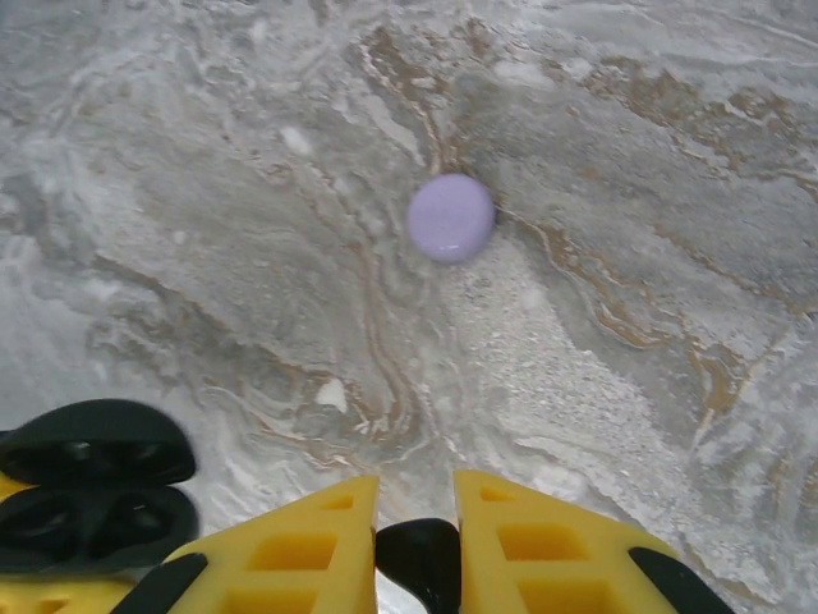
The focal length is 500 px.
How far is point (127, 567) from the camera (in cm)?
11.8
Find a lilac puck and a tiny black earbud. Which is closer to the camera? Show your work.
Lilac puck: pixel (450, 218), depth ≈ 27.1 cm
Tiny black earbud: pixel (417, 559), depth ≈ 9.2 cm
Comparison: 9.2 < 27.1
Closer to the camera: tiny black earbud
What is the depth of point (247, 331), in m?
0.328
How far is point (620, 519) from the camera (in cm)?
22.8
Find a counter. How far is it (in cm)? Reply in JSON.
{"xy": [614, 384], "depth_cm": 24.1}
